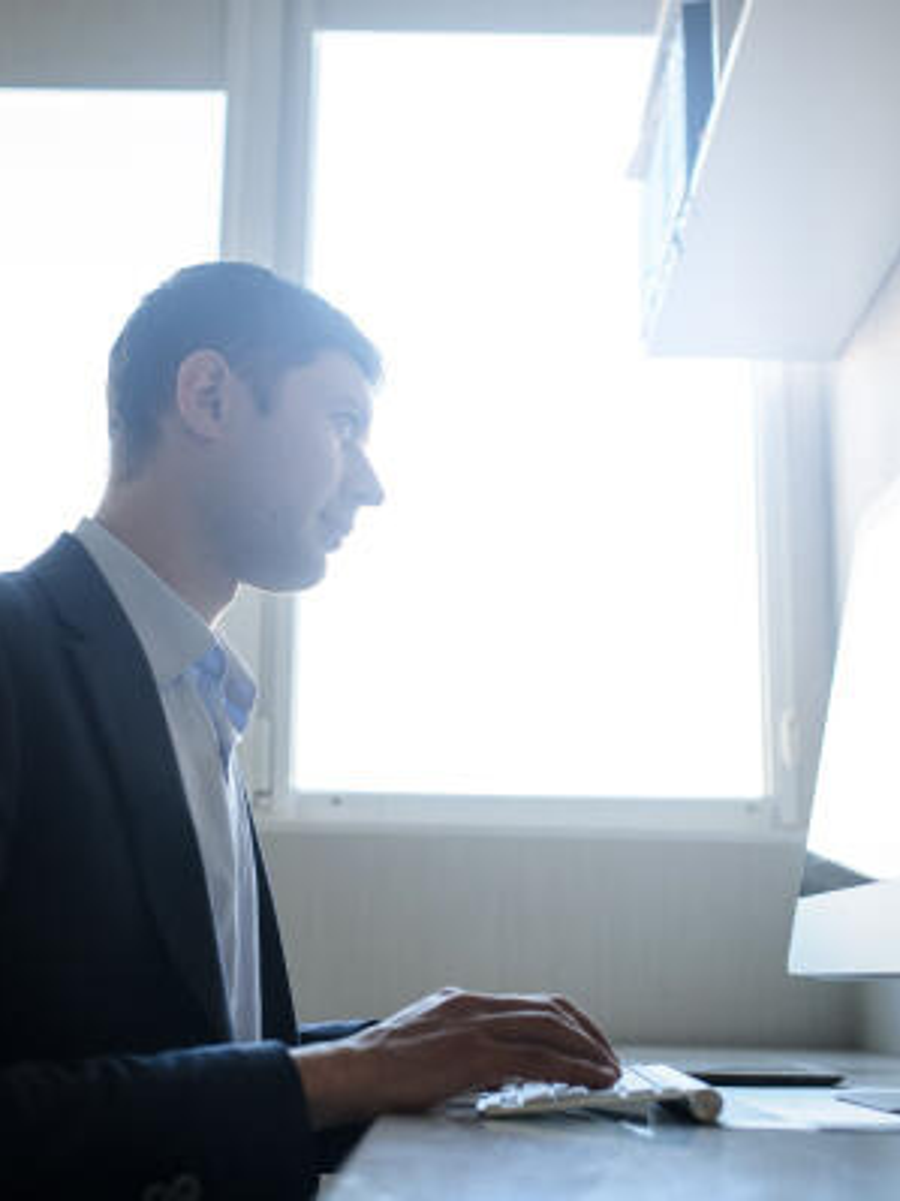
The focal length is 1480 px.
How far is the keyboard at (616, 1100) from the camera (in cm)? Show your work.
Endpoints: (475, 1098), (723, 1105)
Actual size ~ 14.2 cm
Size in pixels = sqrt((723 - 475)**2 + (1105 - 1098)**2) = 248 px
Depth = focal length * actual size / size in pixels = 1480 * 14.2 / 248 = 84.7 cm
